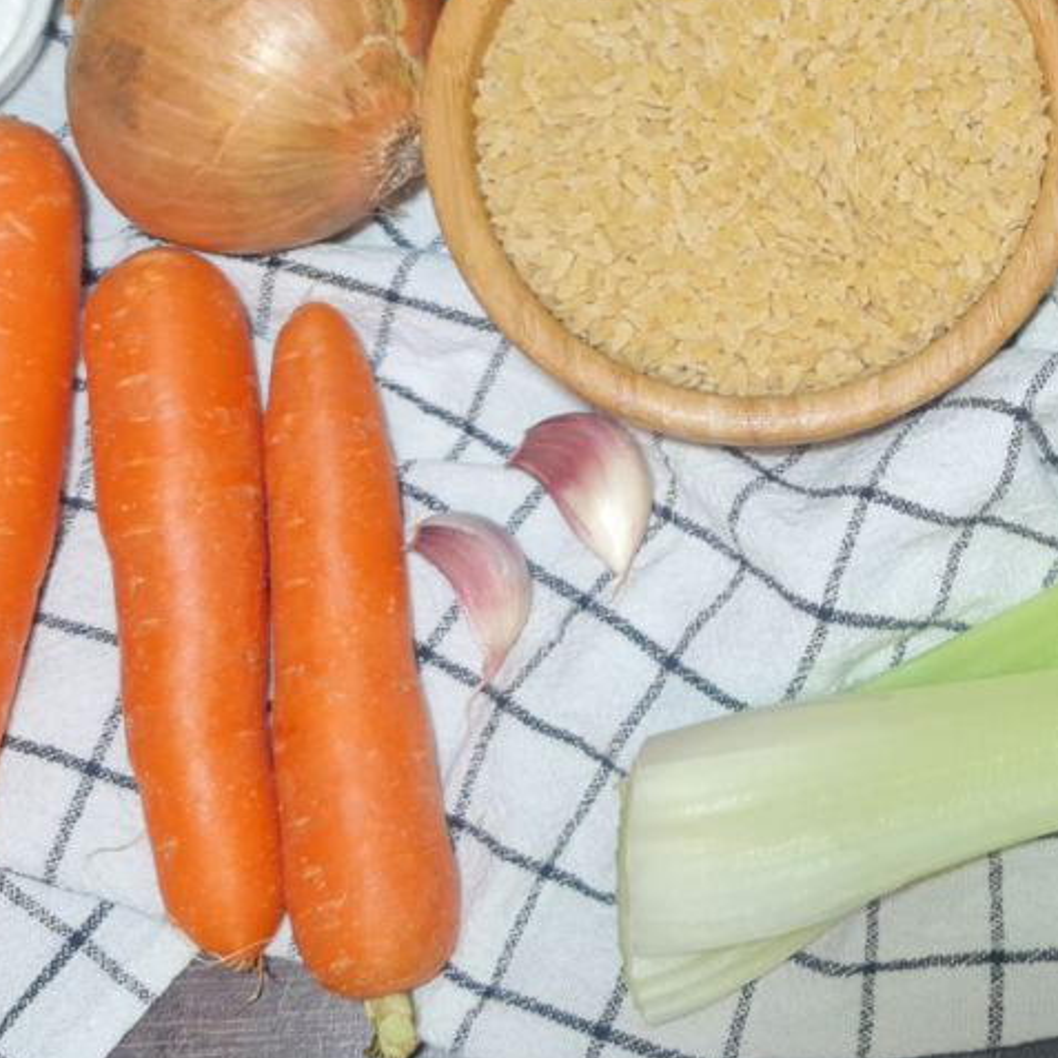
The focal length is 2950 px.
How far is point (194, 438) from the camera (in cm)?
64.2
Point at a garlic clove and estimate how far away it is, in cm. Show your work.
Position in the image: (480, 580)
Endpoints: (449, 513), (509, 659)
Size in the image = √((509 - 449)² + (659 - 513)²) = 158 px
True size ≈ 3.4 cm
Depth = focal length · true size / size in the image = 2950 · 3.4 / 158 = 63.5 cm
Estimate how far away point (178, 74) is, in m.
0.627
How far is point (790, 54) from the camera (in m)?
0.641
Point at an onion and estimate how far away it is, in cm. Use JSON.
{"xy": [253, 67], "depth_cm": 62.5}
